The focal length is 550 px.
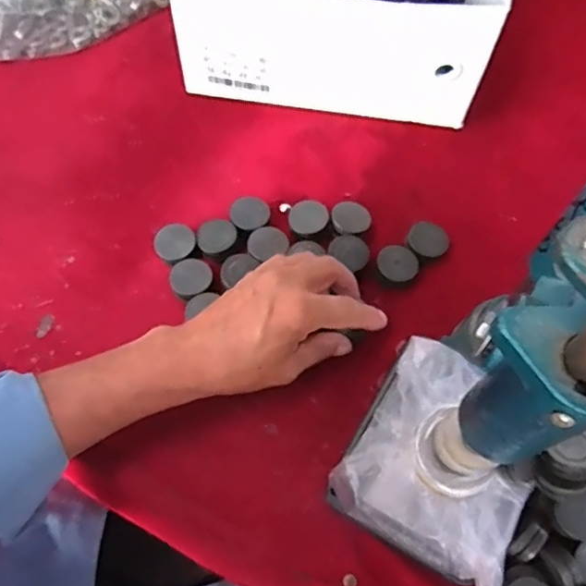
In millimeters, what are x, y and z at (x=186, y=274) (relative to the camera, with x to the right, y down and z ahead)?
(-84, -14, 434)

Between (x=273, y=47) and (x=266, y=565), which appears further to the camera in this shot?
(x=273, y=47)

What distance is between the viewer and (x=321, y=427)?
39.6 centimetres

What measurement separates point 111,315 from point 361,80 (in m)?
0.30

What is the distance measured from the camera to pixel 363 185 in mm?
502

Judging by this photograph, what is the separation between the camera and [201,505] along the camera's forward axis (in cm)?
37.5

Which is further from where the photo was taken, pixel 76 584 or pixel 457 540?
pixel 76 584

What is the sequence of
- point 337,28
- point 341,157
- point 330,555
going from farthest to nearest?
point 341,157 → point 337,28 → point 330,555

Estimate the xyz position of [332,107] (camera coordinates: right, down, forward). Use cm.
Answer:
(3.7, -17.4, 53.5)

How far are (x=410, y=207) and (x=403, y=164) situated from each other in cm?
4.7

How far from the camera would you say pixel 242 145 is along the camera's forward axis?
0.51m

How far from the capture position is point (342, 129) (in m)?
0.53

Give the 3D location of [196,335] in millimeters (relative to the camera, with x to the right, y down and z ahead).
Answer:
(-64, 29, 360)

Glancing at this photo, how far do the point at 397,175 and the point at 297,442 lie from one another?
0.26 metres

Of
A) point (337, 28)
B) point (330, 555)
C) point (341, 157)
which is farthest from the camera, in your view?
point (341, 157)

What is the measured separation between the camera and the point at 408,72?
488mm

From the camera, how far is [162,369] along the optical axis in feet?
1.13

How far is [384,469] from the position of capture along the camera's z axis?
0.35 meters

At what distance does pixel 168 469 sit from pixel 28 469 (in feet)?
0.30

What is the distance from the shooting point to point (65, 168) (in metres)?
0.50

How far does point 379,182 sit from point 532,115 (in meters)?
0.17

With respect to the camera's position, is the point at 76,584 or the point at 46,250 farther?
the point at 46,250

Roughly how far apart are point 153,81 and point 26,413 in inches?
13.73
